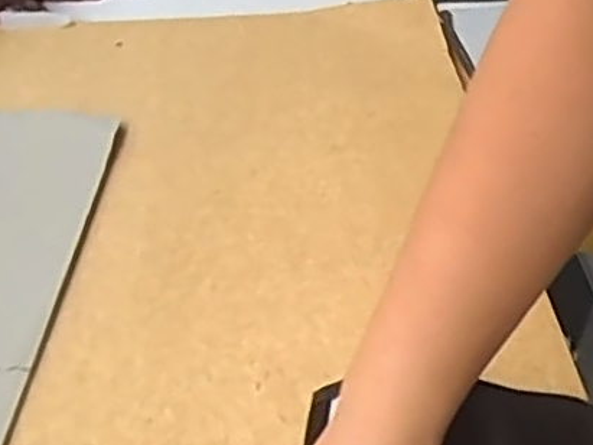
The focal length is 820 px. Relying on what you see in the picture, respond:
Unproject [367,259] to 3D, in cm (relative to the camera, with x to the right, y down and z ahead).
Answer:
(4.5, 2.3, 51.9)

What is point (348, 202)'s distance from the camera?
0.557 metres

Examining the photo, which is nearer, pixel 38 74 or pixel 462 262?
pixel 462 262

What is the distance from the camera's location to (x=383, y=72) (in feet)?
2.142

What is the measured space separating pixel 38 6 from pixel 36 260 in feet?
0.888

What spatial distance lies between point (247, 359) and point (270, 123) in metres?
0.205

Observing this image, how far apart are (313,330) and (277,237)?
77 mm

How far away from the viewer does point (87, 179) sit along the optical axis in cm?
57.2

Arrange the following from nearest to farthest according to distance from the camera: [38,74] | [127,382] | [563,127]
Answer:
[563,127] < [127,382] < [38,74]

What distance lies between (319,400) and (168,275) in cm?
12.8

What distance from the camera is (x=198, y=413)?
45.1 centimetres

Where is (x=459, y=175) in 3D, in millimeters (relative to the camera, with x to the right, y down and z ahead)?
(65, -19, 324)

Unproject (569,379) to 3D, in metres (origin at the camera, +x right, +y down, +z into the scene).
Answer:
(0.149, 0.085, 0.454)

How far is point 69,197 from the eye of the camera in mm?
561

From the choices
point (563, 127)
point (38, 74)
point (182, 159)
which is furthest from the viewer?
point (38, 74)

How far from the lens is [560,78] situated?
31.1cm

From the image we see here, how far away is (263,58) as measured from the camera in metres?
0.660

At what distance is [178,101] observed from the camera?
24.84 inches

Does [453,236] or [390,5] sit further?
[390,5]

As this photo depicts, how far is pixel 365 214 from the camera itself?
547 mm

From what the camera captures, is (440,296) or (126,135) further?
(126,135)

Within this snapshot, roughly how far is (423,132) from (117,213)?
0.223 metres

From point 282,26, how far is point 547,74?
1.335 feet
